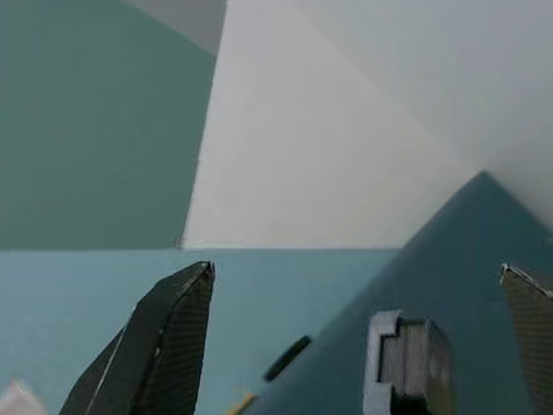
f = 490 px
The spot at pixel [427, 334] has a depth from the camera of 8 inches.
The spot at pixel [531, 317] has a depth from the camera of 4 inches.
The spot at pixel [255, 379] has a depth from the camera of 37 inches.
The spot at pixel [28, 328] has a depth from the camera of 36 inches.
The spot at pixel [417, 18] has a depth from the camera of 33 inches.
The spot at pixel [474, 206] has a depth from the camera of 36 inches.
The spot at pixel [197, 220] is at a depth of 39 inches.
